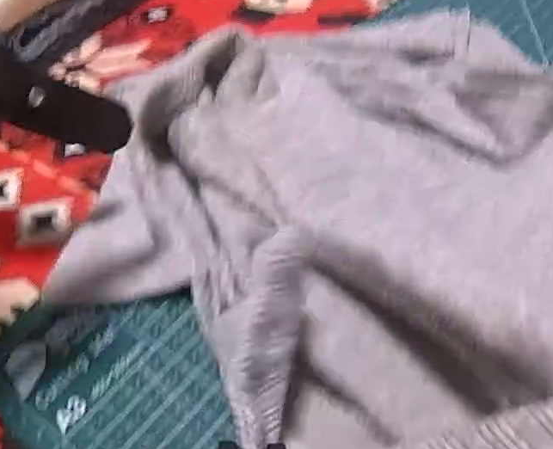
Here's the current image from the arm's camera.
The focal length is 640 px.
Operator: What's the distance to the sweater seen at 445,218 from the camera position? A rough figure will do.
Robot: 0.26m.
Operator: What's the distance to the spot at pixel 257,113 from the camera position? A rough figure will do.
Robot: 0.30m.
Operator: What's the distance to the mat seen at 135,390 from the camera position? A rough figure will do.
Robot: 0.22m.
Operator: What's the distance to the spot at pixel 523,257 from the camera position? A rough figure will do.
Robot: 0.24m.
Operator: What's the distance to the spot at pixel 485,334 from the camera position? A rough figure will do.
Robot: 0.20m.
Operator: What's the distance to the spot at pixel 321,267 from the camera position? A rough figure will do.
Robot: 0.23m.
